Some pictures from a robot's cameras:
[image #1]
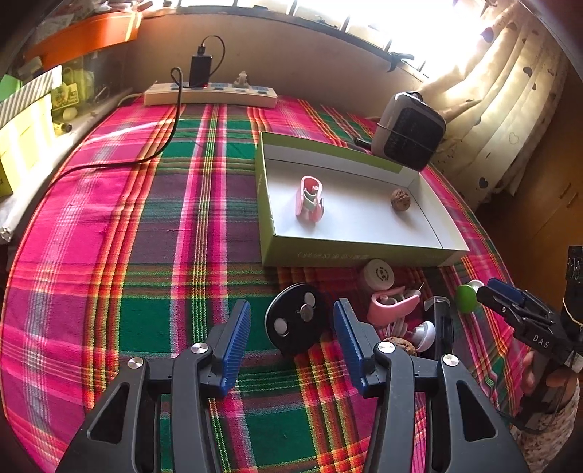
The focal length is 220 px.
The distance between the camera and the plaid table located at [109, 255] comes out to 5.0 in.
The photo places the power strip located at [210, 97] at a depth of 12.4 in.
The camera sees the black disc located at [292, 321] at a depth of 4.9 in.
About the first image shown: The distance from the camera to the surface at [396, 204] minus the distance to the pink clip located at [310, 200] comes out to 2.1 in.
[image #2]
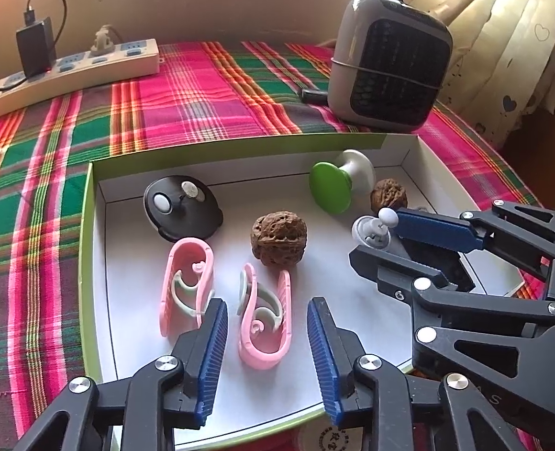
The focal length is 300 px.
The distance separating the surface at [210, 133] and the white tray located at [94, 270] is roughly 5.8 in.
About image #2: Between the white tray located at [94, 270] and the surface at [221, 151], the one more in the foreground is the white tray located at [94, 270].
